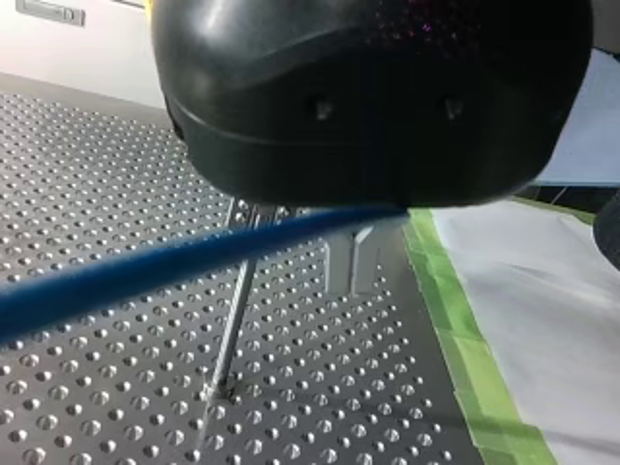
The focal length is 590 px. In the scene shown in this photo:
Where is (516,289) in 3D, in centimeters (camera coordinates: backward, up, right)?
(-55.0, -5.4, 19.3)

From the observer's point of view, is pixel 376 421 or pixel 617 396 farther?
pixel 617 396

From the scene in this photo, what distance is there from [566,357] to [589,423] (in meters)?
0.08

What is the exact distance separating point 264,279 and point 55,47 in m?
0.87

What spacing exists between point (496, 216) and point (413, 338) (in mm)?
334

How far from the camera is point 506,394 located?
395mm

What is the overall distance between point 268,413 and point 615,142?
2.571 feet

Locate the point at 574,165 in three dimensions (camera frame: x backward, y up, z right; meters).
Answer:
(-0.839, 0.094, 0.373)

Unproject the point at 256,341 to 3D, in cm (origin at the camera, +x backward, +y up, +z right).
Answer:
(-37.3, -7.0, -3.4)

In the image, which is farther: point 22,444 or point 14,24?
point 14,24

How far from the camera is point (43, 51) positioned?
109.2 cm

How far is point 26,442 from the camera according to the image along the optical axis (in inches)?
10.46

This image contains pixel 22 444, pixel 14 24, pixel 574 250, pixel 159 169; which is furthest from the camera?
pixel 14 24

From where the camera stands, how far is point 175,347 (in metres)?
0.35

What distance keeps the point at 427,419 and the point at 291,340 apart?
0.321 ft

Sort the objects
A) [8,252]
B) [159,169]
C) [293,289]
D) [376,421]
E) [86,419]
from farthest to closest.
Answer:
1. [159,169]
2. [293,289]
3. [8,252]
4. [376,421]
5. [86,419]

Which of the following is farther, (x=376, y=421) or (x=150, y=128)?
(x=150, y=128)

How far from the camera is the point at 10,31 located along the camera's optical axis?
107.3cm

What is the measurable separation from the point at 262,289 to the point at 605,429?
9.94 inches

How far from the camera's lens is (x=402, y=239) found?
567mm

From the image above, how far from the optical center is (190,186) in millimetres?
547

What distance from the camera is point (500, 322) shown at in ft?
1.59

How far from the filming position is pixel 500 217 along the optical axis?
0.71 m
